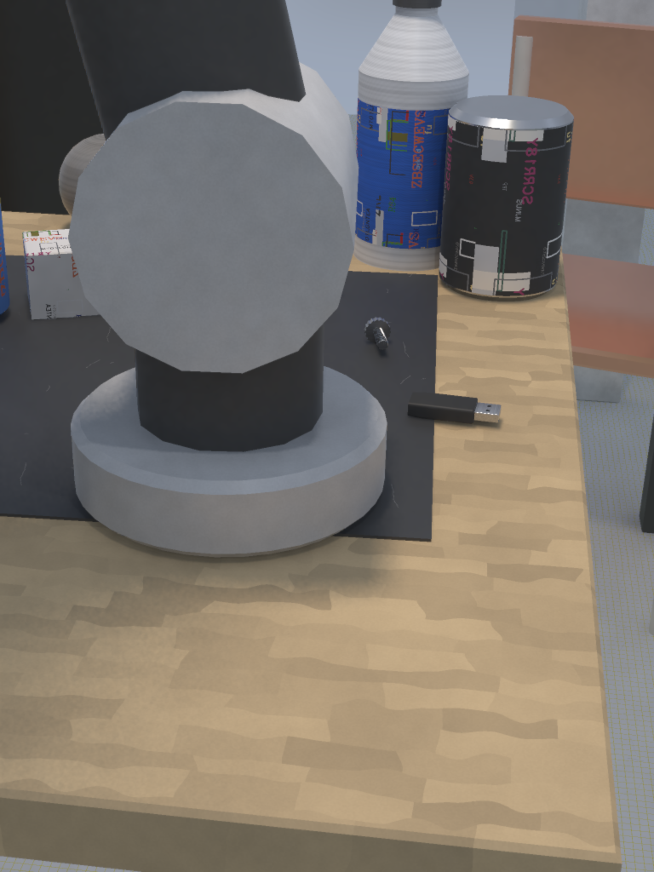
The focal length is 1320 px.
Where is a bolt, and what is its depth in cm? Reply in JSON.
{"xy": [378, 332], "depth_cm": 72.4}
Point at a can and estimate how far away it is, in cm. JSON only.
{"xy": [504, 196], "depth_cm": 76.9}
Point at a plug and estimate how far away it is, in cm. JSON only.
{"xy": [451, 408], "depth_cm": 64.4}
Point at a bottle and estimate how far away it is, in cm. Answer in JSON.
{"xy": [405, 138], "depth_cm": 81.0}
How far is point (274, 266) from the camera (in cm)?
48.4
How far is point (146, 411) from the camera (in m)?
0.551
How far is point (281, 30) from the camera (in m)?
0.488
